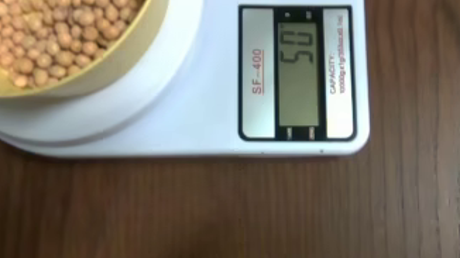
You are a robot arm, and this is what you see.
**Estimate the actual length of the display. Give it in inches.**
2.0 inches

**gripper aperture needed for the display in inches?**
0.7 inches

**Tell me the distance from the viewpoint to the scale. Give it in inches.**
8.5 inches

